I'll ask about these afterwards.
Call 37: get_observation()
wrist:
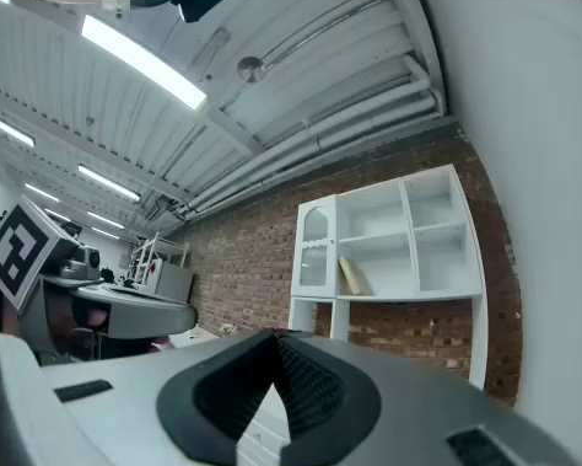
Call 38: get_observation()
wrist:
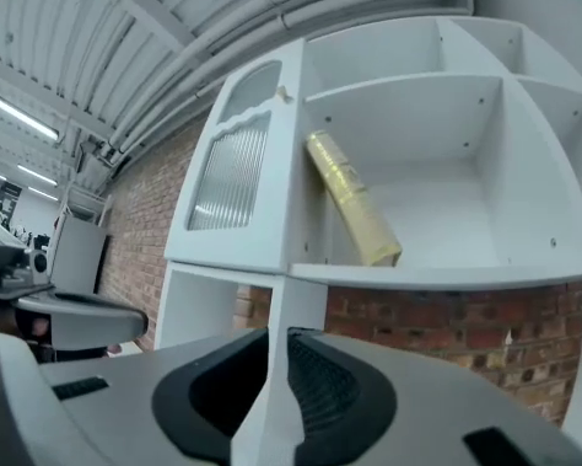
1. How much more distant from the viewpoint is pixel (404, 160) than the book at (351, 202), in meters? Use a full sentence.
The camera's distance to pixel (404, 160) is greater than its distance to the book at (351, 202) by 0.21 m.
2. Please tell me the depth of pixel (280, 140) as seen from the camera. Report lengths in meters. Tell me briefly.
The range from the camera to pixel (280, 140) is 0.29 m.
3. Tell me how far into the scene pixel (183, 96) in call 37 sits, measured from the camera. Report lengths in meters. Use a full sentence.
Judging by eye, pixel (183, 96) in call 37 is 1.14 m from the camera.
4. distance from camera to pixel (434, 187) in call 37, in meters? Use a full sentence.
Pixel (434, 187) in call 37 has a depth from the camera of 0.95 m.
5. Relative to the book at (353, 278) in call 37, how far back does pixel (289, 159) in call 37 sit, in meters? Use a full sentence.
Relative to the book at (353, 278) in call 37, pixel (289, 159) in call 37 is further back by 0.80 m.
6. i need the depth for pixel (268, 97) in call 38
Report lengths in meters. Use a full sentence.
Pixel (268, 97) in call 38 appears at a camera distance of 0.36 m.
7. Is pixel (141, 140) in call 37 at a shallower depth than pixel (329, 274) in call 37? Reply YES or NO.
NO
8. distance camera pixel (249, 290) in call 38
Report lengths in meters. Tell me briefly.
The depth of pixel (249, 290) in call 38 is 0.60 m.
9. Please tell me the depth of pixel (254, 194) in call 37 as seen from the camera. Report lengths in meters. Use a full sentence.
Relative to the camera, pixel (254, 194) in call 37 sits at a depth of 2.42 m.
